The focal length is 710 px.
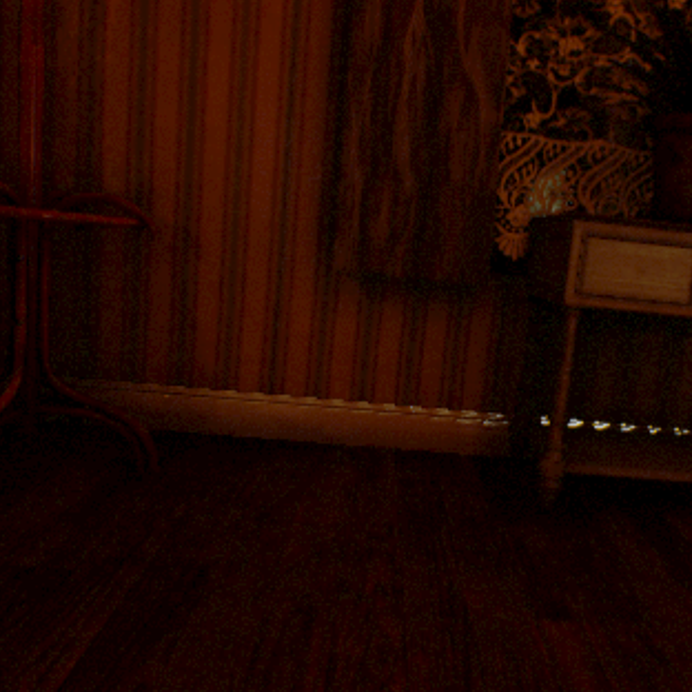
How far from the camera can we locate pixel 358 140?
2.35 m

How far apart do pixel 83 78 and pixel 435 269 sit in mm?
1306

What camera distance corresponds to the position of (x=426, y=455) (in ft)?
8.29

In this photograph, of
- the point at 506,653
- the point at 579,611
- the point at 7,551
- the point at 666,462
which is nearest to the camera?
the point at 506,653

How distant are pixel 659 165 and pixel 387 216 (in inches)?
34.2

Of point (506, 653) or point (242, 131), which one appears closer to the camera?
point (506, 653)

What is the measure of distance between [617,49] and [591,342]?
1.04m

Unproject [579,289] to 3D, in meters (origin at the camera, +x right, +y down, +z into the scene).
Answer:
(0.64, -0.15, 1.86)

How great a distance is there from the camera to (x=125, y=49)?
246cm

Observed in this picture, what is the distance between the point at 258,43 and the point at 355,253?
0.76 m

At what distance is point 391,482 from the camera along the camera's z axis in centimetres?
222

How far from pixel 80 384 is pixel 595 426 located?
185 centimetres

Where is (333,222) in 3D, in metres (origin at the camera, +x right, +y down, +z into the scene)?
(-0.03, -0.42, 2.50)

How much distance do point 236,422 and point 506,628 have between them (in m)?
1.44

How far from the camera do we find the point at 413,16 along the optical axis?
2.26m

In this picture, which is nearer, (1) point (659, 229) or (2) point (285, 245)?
(1) point (659, 229)

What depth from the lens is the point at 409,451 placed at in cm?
257

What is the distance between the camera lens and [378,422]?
258 cm

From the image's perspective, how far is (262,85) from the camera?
2.44 meters

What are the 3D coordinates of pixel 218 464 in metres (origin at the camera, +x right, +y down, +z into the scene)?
(-0.38, 0.37, 2.29)

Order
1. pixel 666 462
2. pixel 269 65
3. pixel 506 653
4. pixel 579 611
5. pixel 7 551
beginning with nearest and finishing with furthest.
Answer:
pixel 506 653 < pixel 579 611 < pixel 7 551 < pixel 666 462 < pixel 269 65

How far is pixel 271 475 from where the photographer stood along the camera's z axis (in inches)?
87.3
